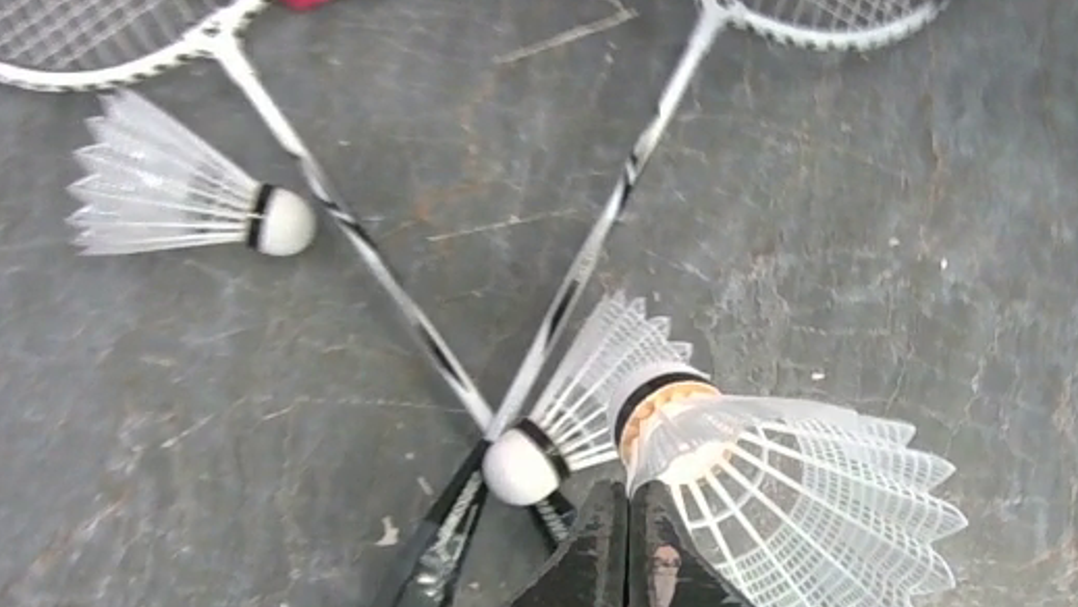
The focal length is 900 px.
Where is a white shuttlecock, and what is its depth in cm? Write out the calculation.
Location: (557, 441)
Endpoints: (512, 503), (653, 318)
Size in pixels = sqrt((653 - 512)**2 + (503 - 318)**2) = 233 px
Actual size ~ 8.0 cm
Depth = focal length * actual size / size in pixels = 900 * 8.0 / 233 = 30.9 cm
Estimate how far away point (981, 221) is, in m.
0.403
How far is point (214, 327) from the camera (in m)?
0.356
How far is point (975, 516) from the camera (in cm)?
36.9
